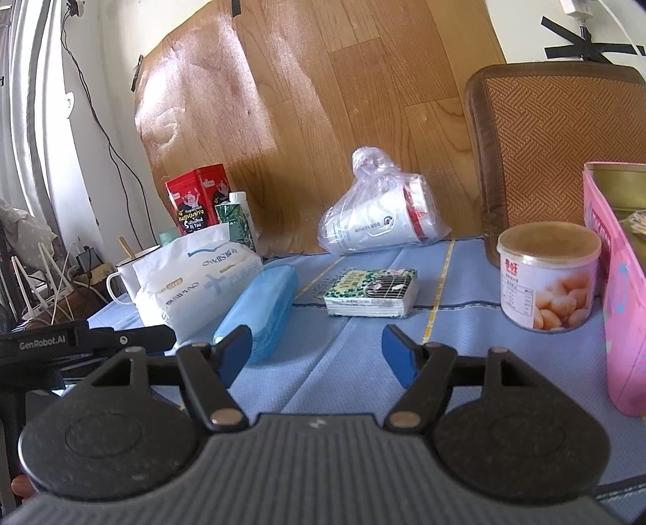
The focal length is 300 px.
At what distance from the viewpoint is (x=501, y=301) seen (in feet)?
0.660

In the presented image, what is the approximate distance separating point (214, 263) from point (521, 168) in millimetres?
422

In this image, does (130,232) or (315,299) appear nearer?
(315,299)

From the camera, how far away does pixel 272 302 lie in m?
0.266

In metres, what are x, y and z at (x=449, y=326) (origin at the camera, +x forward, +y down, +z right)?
(0.206, 0.051, 0.100)

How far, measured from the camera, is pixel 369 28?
13.99 inches

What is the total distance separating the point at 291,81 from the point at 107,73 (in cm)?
63.6

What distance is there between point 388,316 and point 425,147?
0.962ft

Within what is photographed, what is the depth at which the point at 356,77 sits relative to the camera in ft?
1.325

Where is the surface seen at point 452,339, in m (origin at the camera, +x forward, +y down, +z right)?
(0.191, 0.057, 0.096)

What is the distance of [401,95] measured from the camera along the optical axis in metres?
0.391

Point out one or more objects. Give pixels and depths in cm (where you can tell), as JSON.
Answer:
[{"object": "woven mat", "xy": [565, 141]}, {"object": "pink box", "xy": [622, 291]}, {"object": "round can", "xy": [548, 274], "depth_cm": 14.6}, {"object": "white roll", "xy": [380, 218], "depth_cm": 37.9}, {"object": "small green pocket tissue pack", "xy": [371, 292], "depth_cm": 24.9}, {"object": "blue case", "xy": [258, 310], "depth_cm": 25.2}]

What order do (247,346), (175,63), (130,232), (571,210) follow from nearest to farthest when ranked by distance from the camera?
(247,346) → (571,210) → (175,63) → (130,232)

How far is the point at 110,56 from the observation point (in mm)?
567

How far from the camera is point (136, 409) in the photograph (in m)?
0.052

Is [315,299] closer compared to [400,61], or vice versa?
[315,299]

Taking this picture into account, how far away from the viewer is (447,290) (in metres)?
0.254

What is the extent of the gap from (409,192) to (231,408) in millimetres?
348
